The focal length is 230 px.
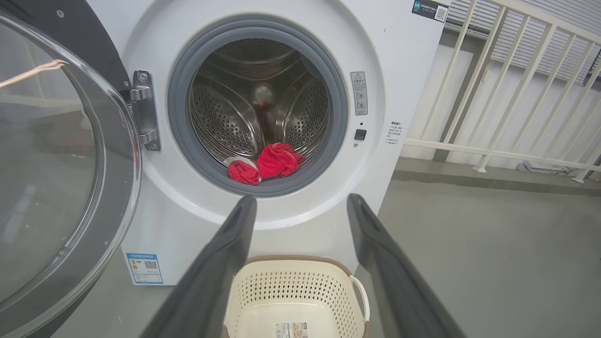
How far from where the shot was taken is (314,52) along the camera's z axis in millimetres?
383

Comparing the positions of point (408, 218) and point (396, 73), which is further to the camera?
point (408, 218)

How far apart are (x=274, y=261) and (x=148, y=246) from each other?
0.958 ft

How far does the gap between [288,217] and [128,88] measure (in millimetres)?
382

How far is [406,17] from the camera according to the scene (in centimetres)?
36.4

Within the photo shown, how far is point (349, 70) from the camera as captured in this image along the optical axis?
1.339ft

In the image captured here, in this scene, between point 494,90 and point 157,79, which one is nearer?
point 157,79

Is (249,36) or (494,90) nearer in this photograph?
(249,36)

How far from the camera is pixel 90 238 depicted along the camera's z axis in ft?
0.955

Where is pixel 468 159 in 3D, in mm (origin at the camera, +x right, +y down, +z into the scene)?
(1127, -143, 1520)

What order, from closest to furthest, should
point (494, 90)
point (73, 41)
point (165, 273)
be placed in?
1. point (73, 41)
2. point (165, 273)
3. point (494, 90)

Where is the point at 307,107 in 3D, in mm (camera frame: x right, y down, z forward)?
(20, -237, 745)

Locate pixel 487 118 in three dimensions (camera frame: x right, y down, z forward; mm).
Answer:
(1132, -378, 1360)

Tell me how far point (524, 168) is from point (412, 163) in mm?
806

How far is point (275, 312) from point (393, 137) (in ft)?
1.667

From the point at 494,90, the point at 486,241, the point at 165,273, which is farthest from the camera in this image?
the point at 494,90

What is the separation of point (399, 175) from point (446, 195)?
28.8 cm

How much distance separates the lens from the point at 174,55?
0.364 meters

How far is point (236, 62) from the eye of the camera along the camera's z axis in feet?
2.271

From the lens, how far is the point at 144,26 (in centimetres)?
33.3

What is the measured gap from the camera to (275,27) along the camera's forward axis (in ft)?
1.195

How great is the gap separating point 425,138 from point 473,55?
1.735ft

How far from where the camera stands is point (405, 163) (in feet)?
4.999
